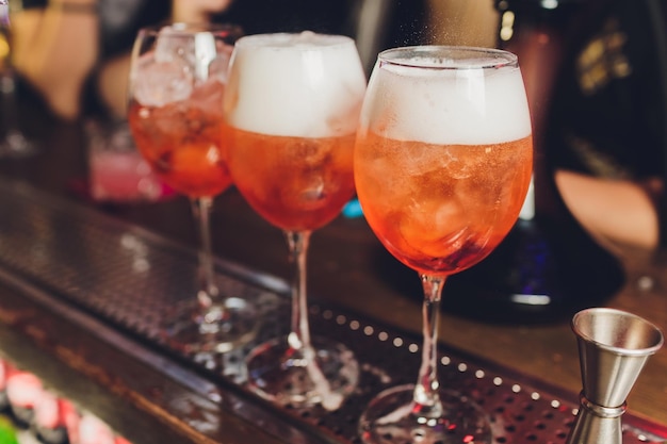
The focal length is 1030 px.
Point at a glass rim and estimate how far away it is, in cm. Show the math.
Pixel: (448, 58)
Endpoints: (377, 55), (518, 59)
Size in the image = √((518 − 377)² + (59 − 55)²) = 141 px
True size ≈ 7.2 cm
Distance = focal length × true size / size in the image = 1030 × 7.2 / 141 = 52.6 cm
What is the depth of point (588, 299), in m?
0.678
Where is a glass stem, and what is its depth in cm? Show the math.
Pixel: (429, 351)
Endpoints: (426, 417), (433, 276)
Size in the image = √((433 − 426)² + (417 − 276)²) = 141 px
True size ≈ 7.9 cm
Distance = focal length × true size / size in the image = 1030 × 7.9 / 141 = 57.7 cm
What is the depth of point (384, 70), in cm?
51.7
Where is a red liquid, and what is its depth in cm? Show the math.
Pixel: (440, 197)
Endpoints: (359, 199), (523, 197)
Size in the image = √((523 − 359)² + (199 − 197)²) = 164 px
True size ≈ 8.2 cm
Distance = focal length × true size / size in the image = 1030 × 8.2 / 164 = 51.5 cm
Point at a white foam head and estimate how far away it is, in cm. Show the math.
Pixel: (446, 101)
Endpoints: (368, 97), (527, 105)
Size in the image = √((527 − 368)² + (105 − 97)²) = 159 px
True size ≈ 7.8 cm
Distance = focal length × true size / size in the image = 1030 × 7.8 / 159 = 50.5 cm
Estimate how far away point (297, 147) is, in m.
0.570
